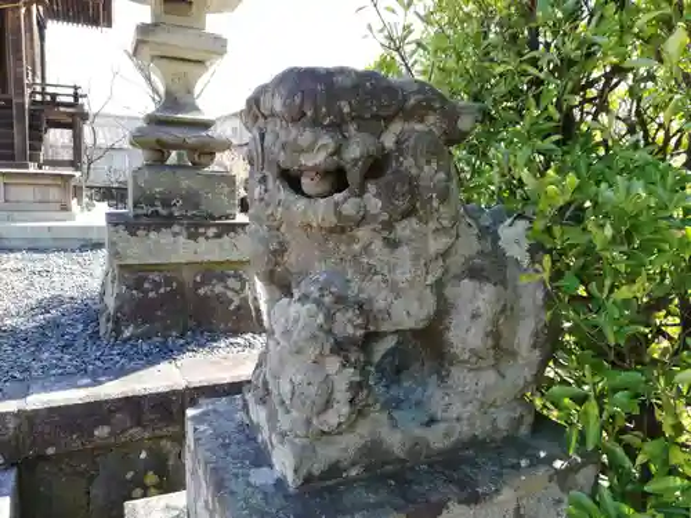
Based on this photo, what's the distance between the green leaf at pixel (590,423) and the stone komainu statue at pixel (380,279), in metres? Format: JSON
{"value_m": 0.44}
How wide do my fingers need to spread to hold the green leaf at pixel (590,423), in metres? Format: JSON
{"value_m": 0.03}
How long is it, the stone komainu statue, in metres? Format: JSON
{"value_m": 0.73}
How far back from the lens is the stone komainu statue, in metres? Format: JSON
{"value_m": 1.45}
